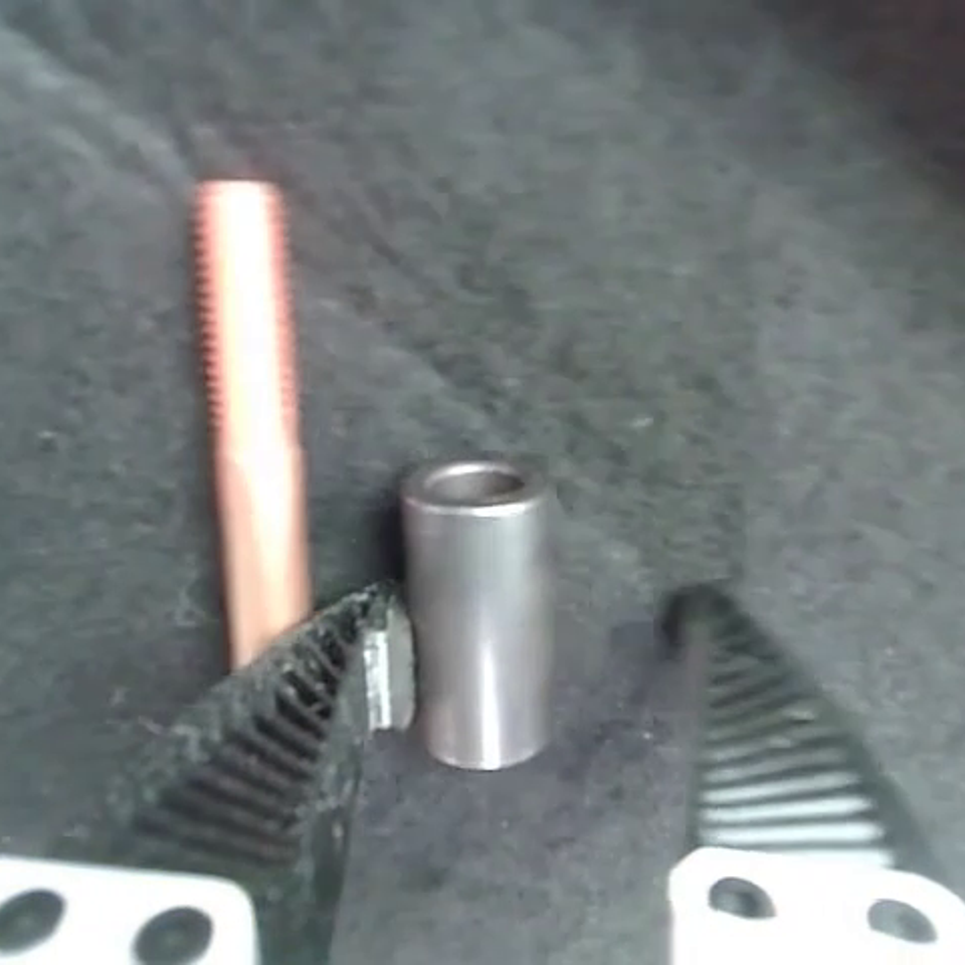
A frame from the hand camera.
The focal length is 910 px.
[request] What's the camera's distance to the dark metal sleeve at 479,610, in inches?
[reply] 4.4 inches.
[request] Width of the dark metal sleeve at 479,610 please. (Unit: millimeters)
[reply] 19 millimeters.
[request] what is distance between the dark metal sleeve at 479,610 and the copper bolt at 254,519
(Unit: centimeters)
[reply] 3.3 centimeters.
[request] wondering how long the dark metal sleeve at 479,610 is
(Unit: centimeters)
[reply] 4.1 centimeters.
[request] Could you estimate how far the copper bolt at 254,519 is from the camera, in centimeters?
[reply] 12.1 centimeters.
